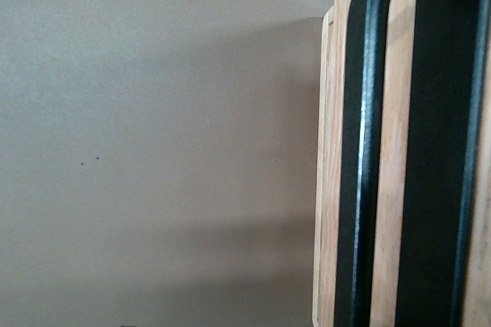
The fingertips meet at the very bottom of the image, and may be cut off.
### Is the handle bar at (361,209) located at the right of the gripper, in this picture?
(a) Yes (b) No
a

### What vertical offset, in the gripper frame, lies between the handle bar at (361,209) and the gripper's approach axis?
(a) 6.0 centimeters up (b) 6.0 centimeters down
a

